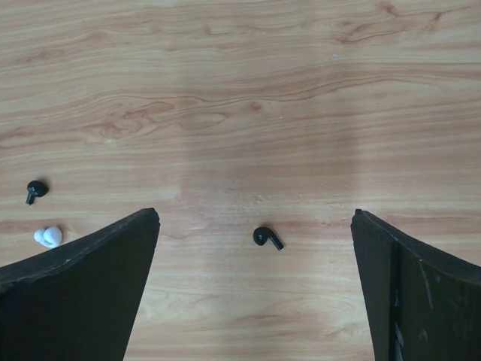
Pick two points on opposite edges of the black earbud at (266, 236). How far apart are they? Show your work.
Real size ≈ 2.6 cm
Edge pixels: (253, 233), (280, 240)
Apparent size = √((280 - 253)² + (240 - 233)²) = 28 px
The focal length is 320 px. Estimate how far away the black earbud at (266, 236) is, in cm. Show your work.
Depth = focal length × real size / apparent size = 320 × 2.6 / 28 = 29.7 cm
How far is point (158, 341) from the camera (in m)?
0.34
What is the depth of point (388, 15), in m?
0.28
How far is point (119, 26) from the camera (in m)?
0.31
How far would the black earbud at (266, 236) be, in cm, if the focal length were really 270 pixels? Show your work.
Depth = focal length × real size / apparent size = 270 × 2.6 / 28 = 25.1 cm
